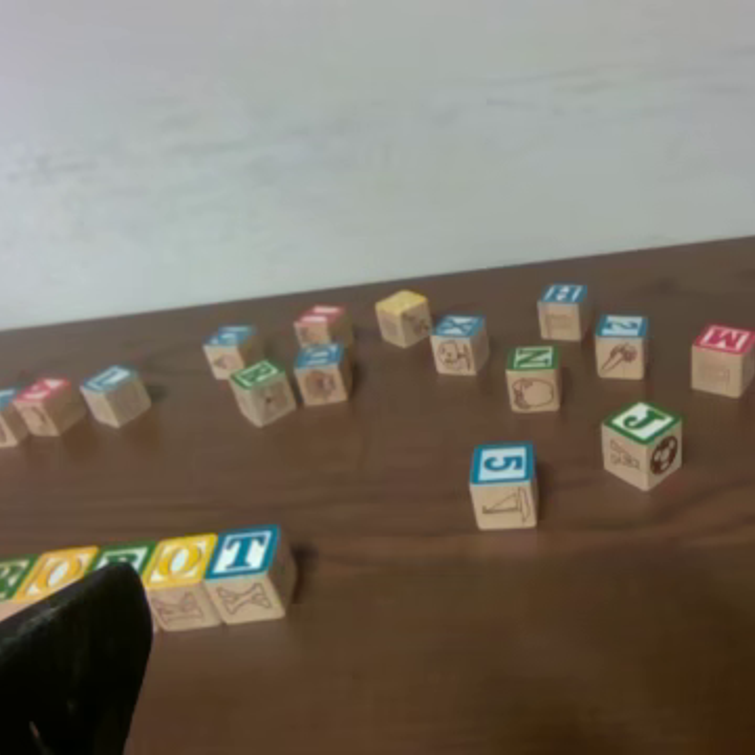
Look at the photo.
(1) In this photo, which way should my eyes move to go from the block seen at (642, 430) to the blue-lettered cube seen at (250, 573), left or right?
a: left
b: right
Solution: a
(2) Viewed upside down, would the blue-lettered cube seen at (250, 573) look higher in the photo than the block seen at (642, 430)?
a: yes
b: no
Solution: a
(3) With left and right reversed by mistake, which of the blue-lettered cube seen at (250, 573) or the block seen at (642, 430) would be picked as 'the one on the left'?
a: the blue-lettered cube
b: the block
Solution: b
